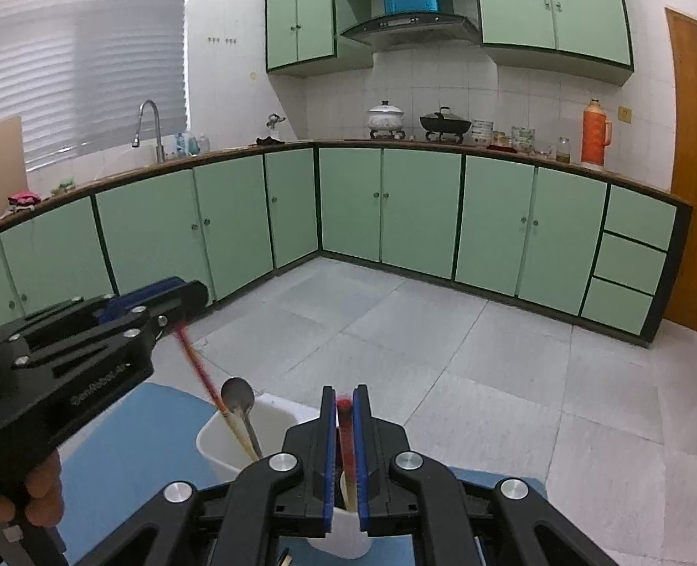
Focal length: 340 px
Give the 3D distance separating the spot at (122, 176) and the spot at (404, 97).

About 6.1 feet.

Give the 3D distance separating the spot at (415, 236) and the spot at (332, 194).

About 2.0 feet.

Give the 3D distance separating the spot at (576, 518) and the spot at (466, 395).

About 2.0 feet.

